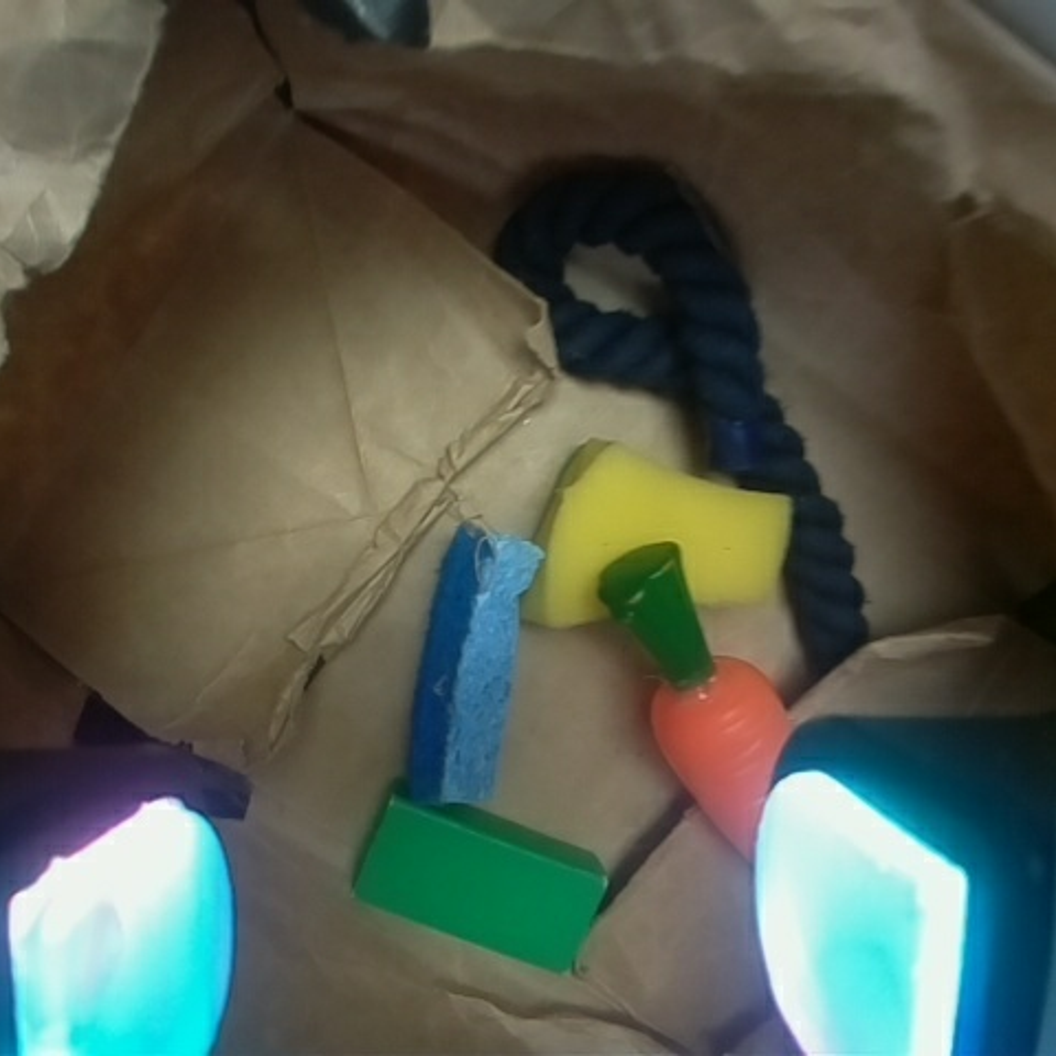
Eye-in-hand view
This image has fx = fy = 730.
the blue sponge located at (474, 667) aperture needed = 2 cm
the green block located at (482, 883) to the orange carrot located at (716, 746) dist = 7 cm
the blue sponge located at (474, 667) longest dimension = 6 cm
